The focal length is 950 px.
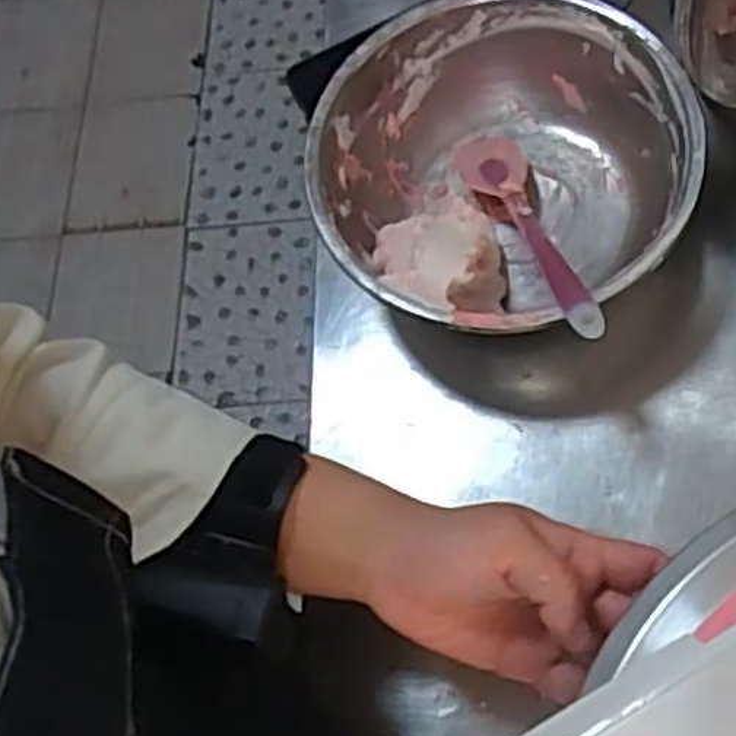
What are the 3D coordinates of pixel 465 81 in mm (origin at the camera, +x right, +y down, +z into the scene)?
(61, -175, 564)

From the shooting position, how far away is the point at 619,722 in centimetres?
32.7

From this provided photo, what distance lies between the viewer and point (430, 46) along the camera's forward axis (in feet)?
1.786

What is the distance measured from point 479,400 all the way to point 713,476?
141 mm

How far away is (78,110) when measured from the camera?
172.5cm

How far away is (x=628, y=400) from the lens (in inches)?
20.30

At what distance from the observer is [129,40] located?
1.700 meters

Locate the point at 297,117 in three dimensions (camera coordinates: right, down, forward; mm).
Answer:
(-105, -415, 1583)

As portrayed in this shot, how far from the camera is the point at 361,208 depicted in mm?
550

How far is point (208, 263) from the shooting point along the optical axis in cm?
152.5

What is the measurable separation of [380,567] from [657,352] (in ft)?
0.738

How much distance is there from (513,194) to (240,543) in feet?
0.789

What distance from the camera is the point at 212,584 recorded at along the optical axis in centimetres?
39.7

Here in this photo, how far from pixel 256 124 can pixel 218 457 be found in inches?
49.85

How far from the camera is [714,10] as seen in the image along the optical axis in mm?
543

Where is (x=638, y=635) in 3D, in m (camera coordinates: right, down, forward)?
(0.102, 0.100, 0.347)

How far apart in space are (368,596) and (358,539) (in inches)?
1.07
